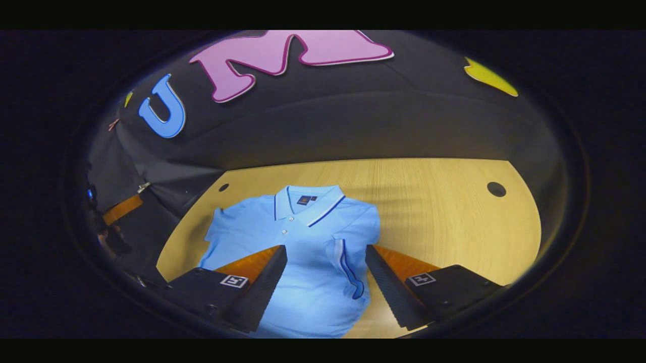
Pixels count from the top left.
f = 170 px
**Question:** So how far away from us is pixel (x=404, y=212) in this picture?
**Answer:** 0.282m.

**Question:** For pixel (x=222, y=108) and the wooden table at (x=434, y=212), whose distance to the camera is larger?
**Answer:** Pixel (x=222, y=108).

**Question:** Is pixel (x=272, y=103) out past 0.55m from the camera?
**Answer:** No.

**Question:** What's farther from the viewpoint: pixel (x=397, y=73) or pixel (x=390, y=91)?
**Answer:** Pixel (x=390, y=91).

